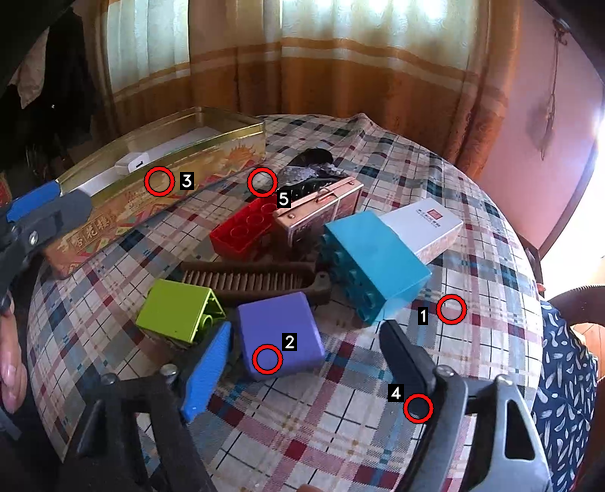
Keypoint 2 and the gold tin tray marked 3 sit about 0.184 metres from each other.
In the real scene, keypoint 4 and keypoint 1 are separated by 0.094 metres, point to point.
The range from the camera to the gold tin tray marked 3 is 0.177 metres.
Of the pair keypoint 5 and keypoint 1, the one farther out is keypoint 5.
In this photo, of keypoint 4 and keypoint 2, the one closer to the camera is keypoint 4.
